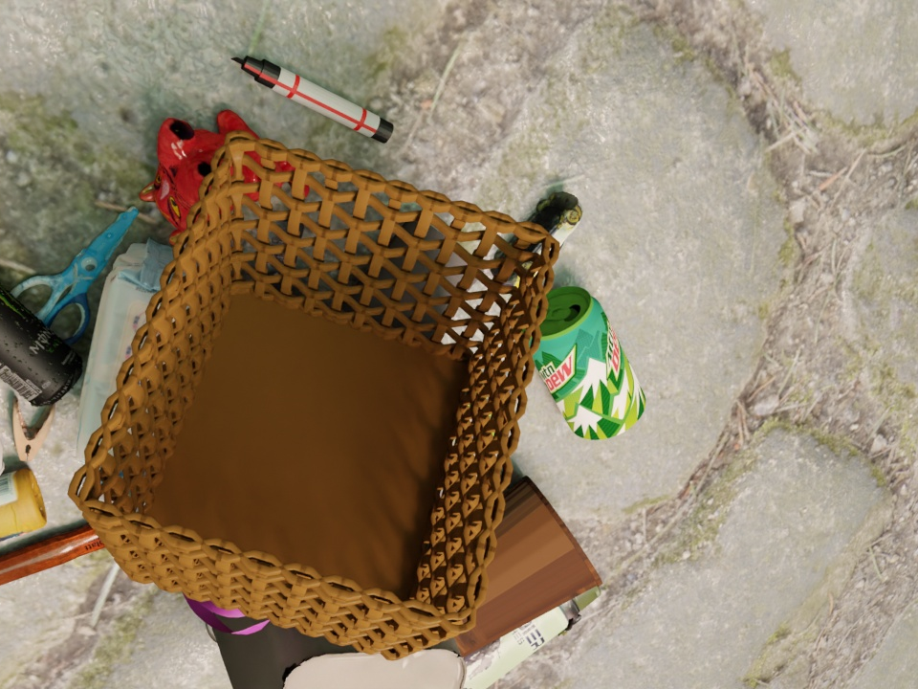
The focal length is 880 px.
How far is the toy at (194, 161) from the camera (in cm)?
70.5
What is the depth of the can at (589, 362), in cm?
87.2
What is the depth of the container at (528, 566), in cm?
91.1
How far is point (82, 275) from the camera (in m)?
0.700
